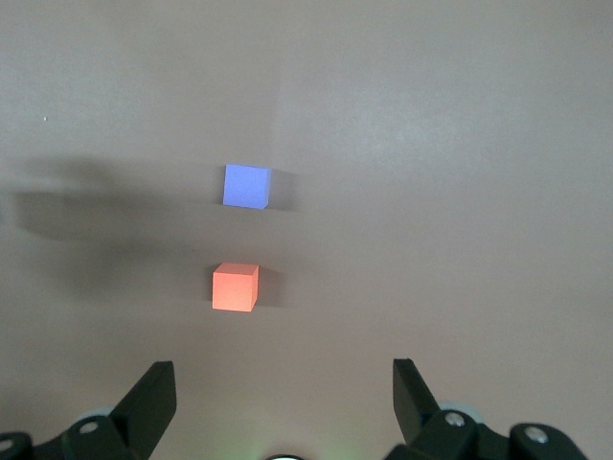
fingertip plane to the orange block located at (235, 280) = 40.4 cm
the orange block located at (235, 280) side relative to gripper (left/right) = Left
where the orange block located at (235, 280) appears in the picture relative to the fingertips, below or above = Above
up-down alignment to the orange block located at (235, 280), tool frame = Down by 6.2 cm
